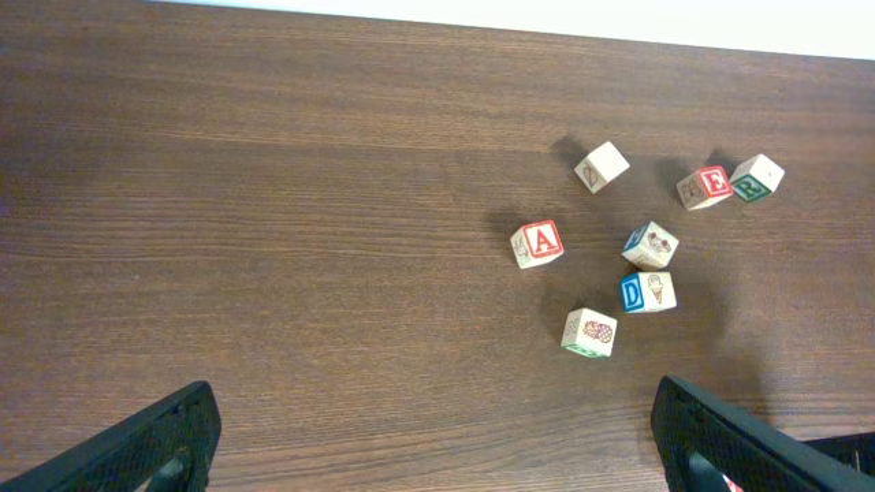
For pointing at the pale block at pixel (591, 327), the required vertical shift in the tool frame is down.
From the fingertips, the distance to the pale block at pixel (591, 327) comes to 28.8 cm.
